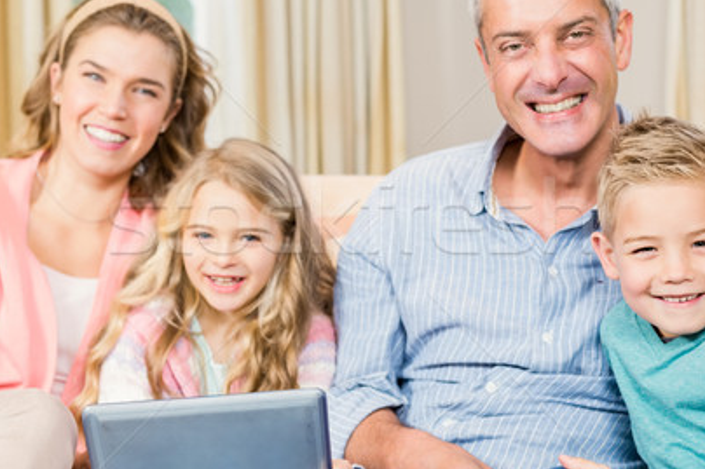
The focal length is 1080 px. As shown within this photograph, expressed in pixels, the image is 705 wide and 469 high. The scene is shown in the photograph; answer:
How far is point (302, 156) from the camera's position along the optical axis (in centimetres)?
291

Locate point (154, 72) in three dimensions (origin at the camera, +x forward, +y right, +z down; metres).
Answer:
(1.77, -0.33, -0.27)

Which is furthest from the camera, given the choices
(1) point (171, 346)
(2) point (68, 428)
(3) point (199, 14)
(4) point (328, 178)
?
(3) point (199, 14)

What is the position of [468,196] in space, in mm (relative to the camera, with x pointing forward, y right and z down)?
(1577, 170, -56)

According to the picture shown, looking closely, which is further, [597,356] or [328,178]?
[328,178]

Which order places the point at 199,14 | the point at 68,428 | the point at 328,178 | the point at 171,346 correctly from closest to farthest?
the point at 68,428 → the point at 171,346 → the point at 328,178 → the point at 199,14

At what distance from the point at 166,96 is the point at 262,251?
35 cm

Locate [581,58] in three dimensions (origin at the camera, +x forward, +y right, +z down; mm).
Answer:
(1461, 311, -239)

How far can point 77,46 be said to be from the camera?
179 centimetres

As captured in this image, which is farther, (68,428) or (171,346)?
(171,346)

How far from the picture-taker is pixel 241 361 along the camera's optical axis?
160 centimetres

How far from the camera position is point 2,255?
5.46 feet

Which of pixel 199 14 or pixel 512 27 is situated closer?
pixel 512 27

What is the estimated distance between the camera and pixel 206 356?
1634 millimetres

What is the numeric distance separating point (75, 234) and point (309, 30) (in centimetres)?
127

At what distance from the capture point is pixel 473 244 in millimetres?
1539

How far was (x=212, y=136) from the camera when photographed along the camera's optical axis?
2879 mm

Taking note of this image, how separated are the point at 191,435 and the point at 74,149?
70 centimetres

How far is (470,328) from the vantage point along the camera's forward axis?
1501 mm

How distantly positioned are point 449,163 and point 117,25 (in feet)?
1.96

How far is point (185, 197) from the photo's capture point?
1678 mm

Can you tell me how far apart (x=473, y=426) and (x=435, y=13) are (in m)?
1.84

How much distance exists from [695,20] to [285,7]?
1046mm
